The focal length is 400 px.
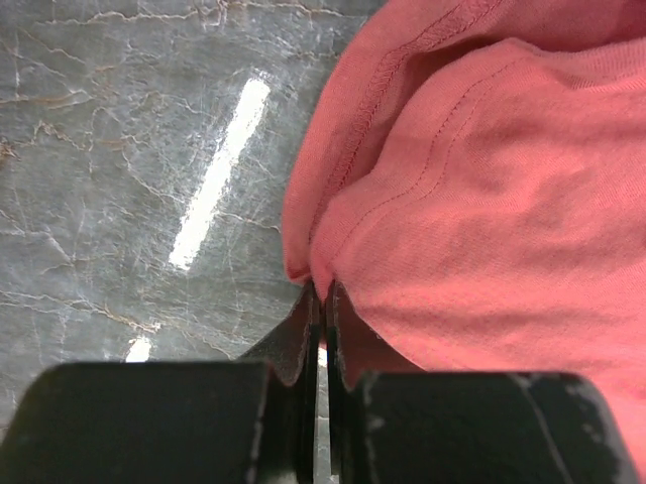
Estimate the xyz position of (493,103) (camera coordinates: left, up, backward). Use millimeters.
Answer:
(-54, 47, -130)

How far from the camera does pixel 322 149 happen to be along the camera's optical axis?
0.134 metres

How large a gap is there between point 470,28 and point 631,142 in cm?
6.7

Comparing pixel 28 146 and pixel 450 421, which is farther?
pixel 28 146

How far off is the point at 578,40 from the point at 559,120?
0.97 inches

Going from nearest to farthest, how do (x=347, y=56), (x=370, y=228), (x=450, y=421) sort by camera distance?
(x=450, y=421)
(x=347, y=56)
(x=370, y=228)

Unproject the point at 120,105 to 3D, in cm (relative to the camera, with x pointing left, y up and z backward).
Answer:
(6.8, 4.5, -12.8)

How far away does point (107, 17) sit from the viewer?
120 millimetres

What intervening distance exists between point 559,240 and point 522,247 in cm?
1.4

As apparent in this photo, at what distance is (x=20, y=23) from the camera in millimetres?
120

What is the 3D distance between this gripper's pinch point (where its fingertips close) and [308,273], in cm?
0.9

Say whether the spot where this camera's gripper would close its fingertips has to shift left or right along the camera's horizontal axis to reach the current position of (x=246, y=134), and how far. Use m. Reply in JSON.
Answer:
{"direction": "left", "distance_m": 0.026}

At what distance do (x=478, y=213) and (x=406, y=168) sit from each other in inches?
1.23

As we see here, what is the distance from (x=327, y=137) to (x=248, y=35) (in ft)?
0.130

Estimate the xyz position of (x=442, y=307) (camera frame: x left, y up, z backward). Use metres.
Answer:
(-0.044, -0.025, -0.154)

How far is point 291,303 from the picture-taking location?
6.07 inches

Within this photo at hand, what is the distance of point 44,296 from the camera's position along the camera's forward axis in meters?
0.151

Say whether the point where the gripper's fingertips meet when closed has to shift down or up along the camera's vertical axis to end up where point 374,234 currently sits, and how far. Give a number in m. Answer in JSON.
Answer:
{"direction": "up", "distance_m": 0.022}

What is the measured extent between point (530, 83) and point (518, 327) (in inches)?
3.61

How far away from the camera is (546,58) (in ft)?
0.405

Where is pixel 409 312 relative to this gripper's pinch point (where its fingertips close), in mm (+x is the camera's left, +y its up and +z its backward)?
(-33, -8, -6)

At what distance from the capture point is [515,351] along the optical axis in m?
0.163

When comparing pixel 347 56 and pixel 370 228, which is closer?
pixel 347 56

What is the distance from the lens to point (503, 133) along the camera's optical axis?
0.435 feet

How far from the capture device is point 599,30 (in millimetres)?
123

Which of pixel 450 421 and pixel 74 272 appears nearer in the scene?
pixel 450 421

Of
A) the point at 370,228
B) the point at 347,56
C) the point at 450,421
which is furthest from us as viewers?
the point at 370,228
